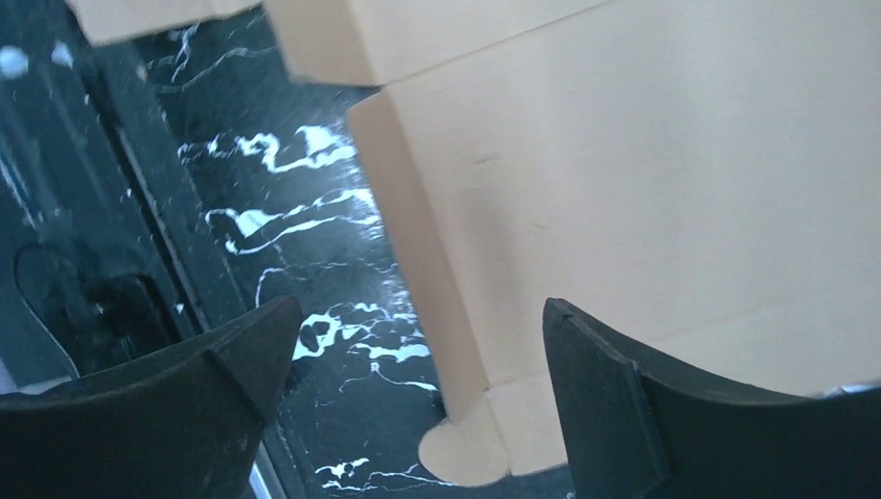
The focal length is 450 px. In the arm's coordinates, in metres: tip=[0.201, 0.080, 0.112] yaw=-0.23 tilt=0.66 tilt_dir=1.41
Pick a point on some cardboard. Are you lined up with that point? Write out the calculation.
Cardboard: at (114, 20)
Spot straight below the gripper: (435, 245)
Gap right in the image ≈ -0.170 m
Gap up in the image ≈ 0.121 m
Image right, in the arm's axes = (cos(yaw), sin(yaw)) = (cos(-0.23), sin(-0.23)) = (0.974, -0.228)
Image up, in the arm's axes = (-sin(yaw), cos(yaw)) = (0.228, 0.974)
Move = gap right × image right + gap up × image up = -0.170 × (0.974, -0.228) + 0.121 × (0.228, 0.974) = (-0.138, 0.157) m
Goal = tip + move = (0.201, 0.080) + (-0.138, 0.157) = (0.063, 0.237) m
Length of the move = √((-0.138)² + 0.157²) = 0.209 m
Lined up (within 0.02 m)? 0.209 ≥ 0.02, so no
